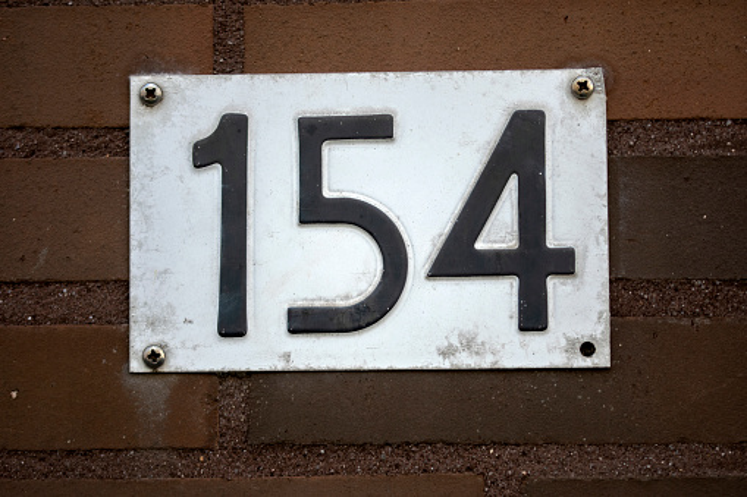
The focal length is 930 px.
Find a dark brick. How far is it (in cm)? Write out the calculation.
Position in the image: (678, 217)
Endpoints: (609, 214), (746, 220)
Span in the image = √((746 - 609)² + (220 - 214)²) = 137 px
True span ≈ 5.1 cm
Depth = focal length · true span / span in the image = 930 · 5.1 / 137 = 34.6 cm
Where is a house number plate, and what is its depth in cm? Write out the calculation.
Position in the image: (367, 223)
Endpoints: (134, 223), (605, 219)
Span in the image = √((605 - 134)² + (223 - 219)²) = 471 px
True span ≈ 17.6 cm
Depth = focal length · true span / span in the image = 930 · 17.6 / 471 = 34.8 cm
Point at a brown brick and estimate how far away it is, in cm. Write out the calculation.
Position in the image: (526, 402)
Endpoints: (248, 420), (746, 380)
Span in the image = √((746 - 248)² + (420 - 380)²) = 500 px
True span ≈ 18.6 cm
Depth = focal length · true span / span in the image = 930 · 18.6 / 500 = 34.6 cm
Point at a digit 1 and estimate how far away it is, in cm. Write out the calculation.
Position in the image: (231, 217)
Endpoints: (225, 115), (237, 334)
Span in the image = √((237 - 225)² + (334 - 115)²) = 219 px
True span ≈ 8.2 cm
Depth = focal length · true span / span in the image = 930 · 8.2 / 219 = 34.8 cm
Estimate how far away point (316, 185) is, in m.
0.346
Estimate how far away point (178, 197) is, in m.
0.348
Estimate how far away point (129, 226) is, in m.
0.349
